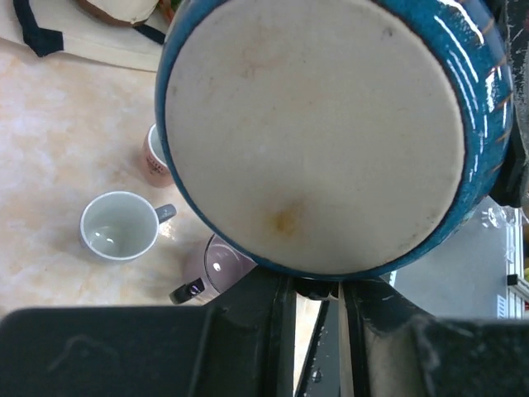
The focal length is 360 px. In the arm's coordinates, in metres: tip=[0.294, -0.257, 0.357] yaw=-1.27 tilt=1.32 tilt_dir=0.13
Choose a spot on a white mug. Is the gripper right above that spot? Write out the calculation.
White mug: at (121, 219)
Going straight down, the gripper lands at: (315, 244)
Gap right in the image ≈ -0.057 m
Gap up in the image ≈ 0.085 m
Image right, in the arm's axes = (cos(yaw), sin(yaw)) = (cos(-1.27), sin(-1.27)) = (0.296, -0.955)
Image up, in the arm's axes = (-sin(yaw), cos(yaw)) = (0.955, 0.296)
Move = gap right × image right + gap up × image up = -0.057 × (0.296, -0.955) + 0.085 × (0.955, 0.296) = (0.064, 0.080) m
Target = tip + move = (0.294, -0.257) + (0.064, 0.080) = (0.358, -0.177) m
Length of the move = √(0.064² + 0.080²) = 0.102 m
Lined up (within 0.02 m)? 0.102 ≥ 0.02, so no
